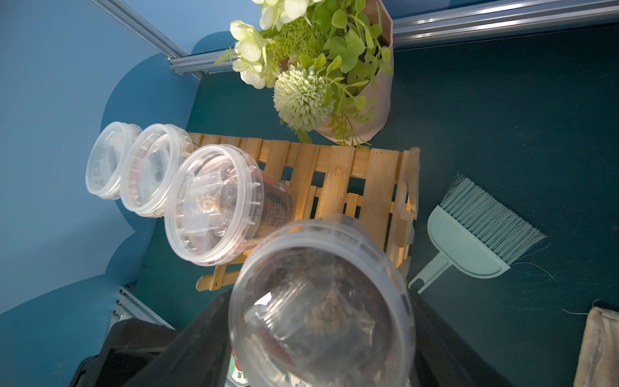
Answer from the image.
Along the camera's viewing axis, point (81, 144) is 558 mm out.
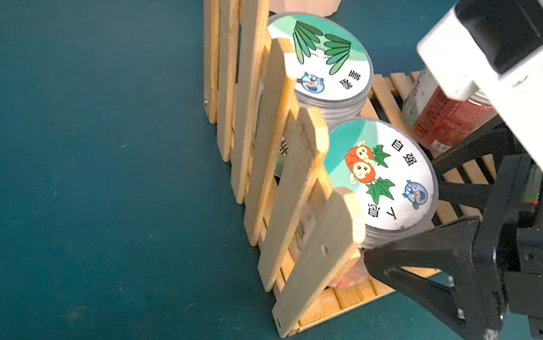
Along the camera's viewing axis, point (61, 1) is 383 mm out.
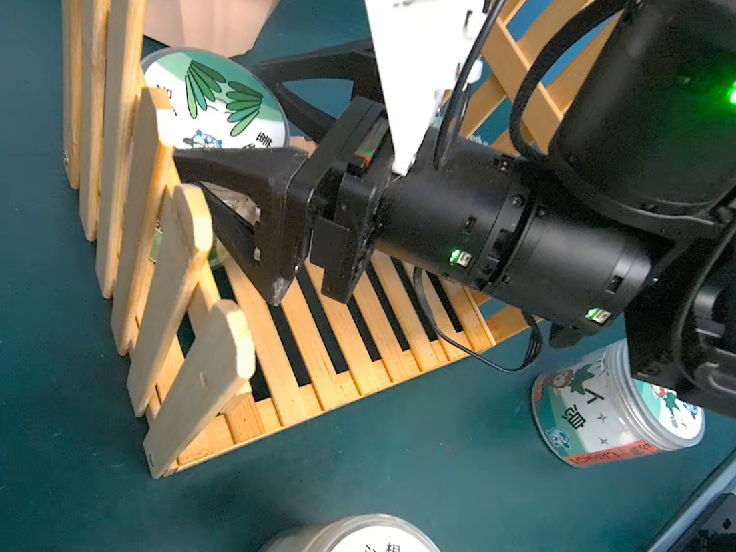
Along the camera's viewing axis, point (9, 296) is 222 mm out.
